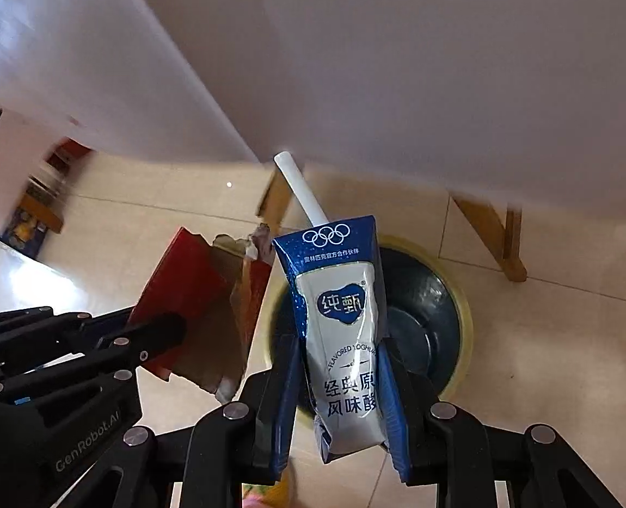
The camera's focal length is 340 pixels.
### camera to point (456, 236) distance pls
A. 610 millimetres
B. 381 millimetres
A

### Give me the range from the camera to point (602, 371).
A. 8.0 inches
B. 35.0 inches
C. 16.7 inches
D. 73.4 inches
C

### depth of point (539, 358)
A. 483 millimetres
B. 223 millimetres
A

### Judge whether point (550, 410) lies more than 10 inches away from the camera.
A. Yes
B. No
A

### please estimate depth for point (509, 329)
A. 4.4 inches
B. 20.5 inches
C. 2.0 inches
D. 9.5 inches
B

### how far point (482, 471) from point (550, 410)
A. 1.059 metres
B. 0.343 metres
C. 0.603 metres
C

